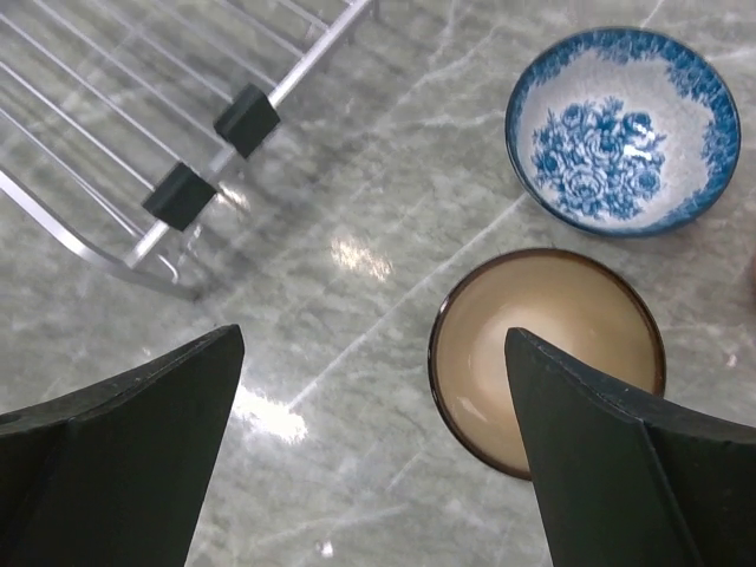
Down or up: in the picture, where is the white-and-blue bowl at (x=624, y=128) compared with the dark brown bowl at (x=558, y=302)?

up

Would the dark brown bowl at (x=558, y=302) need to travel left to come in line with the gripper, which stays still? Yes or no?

yes

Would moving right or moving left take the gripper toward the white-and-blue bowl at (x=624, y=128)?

right

